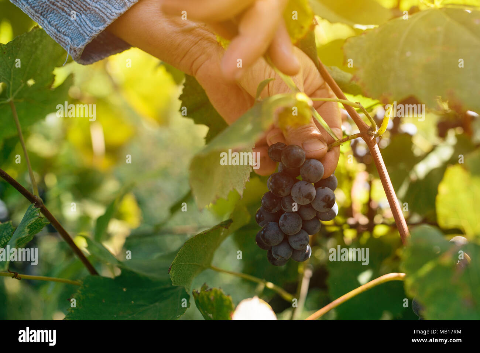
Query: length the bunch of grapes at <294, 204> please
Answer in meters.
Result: Approx. 0.105 m
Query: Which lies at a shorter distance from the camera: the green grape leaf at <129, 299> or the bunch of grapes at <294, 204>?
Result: The bunch of grapes
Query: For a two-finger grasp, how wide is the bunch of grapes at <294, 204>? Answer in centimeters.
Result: Approx. 6.8 cm
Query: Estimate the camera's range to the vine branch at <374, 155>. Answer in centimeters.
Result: Approx. 40.1 cm
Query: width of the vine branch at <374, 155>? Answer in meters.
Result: Approx. 0.007 m
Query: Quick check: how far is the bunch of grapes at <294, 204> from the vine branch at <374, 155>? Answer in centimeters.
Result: Approx. 8.1 cm
